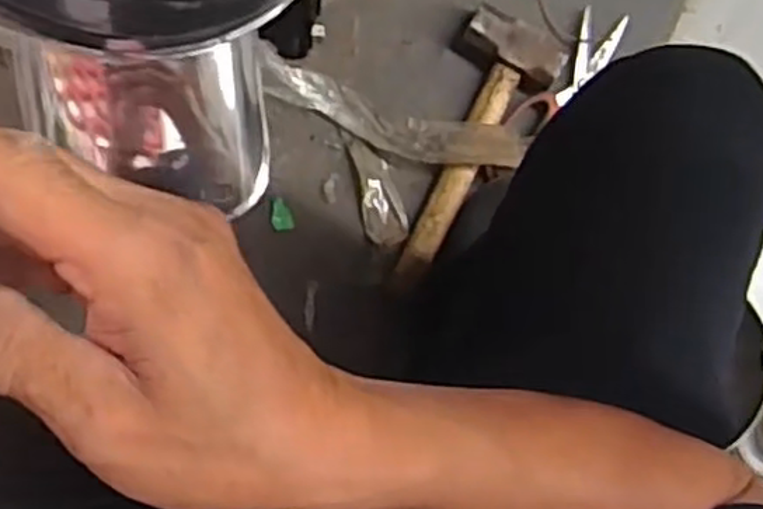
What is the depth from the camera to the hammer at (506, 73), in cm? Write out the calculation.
Opposite edges: (557, 37), (392, 276)
Real size across the line of sight ≈ 28.8 cm
Size in pixels = √((557 − 392)² + (276 − 37)²) = 290 px
Focal length ≈ 870 px
Distance from the camera = focal length × real size ÷ size in pixels = 870 × 28.8 ÷ 290 = 86.4 cm
